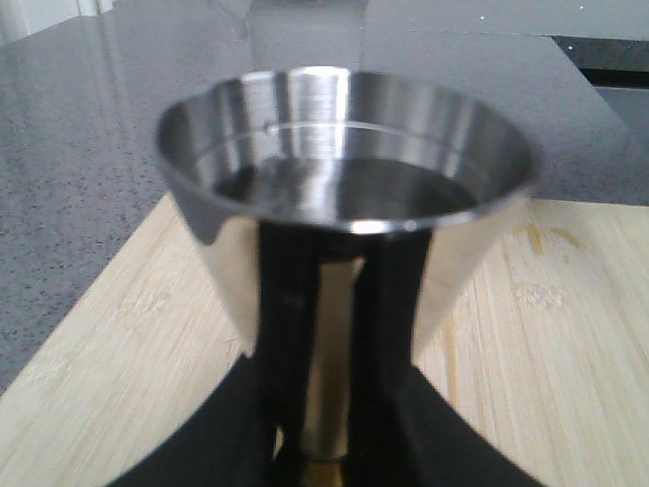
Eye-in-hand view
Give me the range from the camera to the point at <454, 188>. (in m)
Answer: 0.084 m.
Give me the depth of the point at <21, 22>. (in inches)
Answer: 24.8 in.
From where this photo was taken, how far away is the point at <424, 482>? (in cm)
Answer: 6.6 cm.
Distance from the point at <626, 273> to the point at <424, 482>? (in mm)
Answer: 213 mm.
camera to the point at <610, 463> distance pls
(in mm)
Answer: 166 mm.
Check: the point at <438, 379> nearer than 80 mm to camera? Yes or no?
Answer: No.
